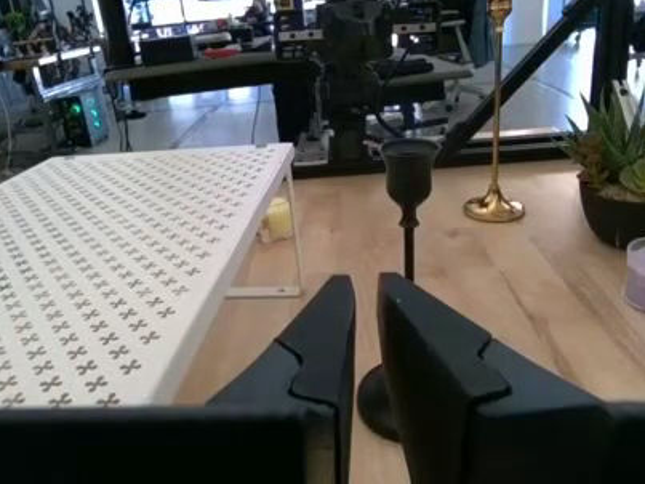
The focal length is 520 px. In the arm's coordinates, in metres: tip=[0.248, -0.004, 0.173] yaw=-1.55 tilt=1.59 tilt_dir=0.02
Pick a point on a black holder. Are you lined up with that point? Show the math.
Black holder: pixel (408, 153)
Spot straight below the gripper: (372, 474)
Gap right in the picture: about 0.038 m
Gap up in the picture: about 0.161 m
Picture right, in the arm's axes = (cos(yaw), sin(yaw)) = (cos(-1.55), sin(-1.55)) = (0.021, -1.000)
Picture up, in the arm's axes = (-sin(yaw), cos(yaw)) = (1.000, 0.021)
Move = gap right * picture right + gap up * picture up = 0.038 * (0.021, -1.000) + 0.161 * (1.000, 0.021) = (0.162, -0.035) m
Goal = tip + move = (0.248, -0.004) + (0.162, -0.035) = (0.410, -0.039) m
Length of the move = sqrt(0.162^2 + (-0.035)^2) = 0.166 m
Lined up (within 0.02 m)? 0.166 >= 0.02, so no
